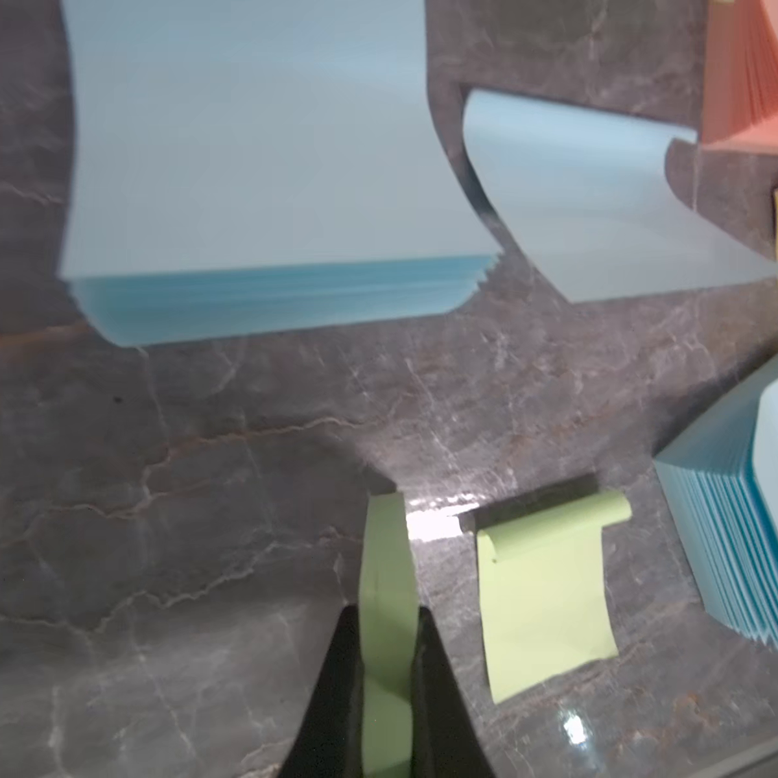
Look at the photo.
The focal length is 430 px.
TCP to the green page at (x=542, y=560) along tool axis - 4 centimeters
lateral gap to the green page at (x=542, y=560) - 5 centimeters right
